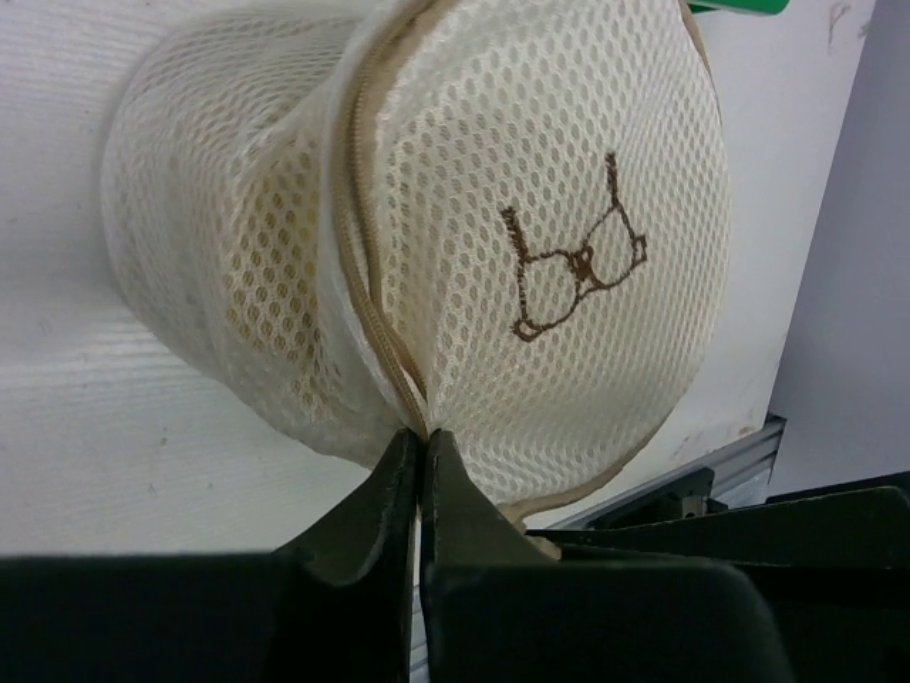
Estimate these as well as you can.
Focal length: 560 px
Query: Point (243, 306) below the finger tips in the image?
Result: no
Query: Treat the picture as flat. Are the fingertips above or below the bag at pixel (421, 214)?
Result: below
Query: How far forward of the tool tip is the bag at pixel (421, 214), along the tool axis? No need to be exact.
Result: 3 cm
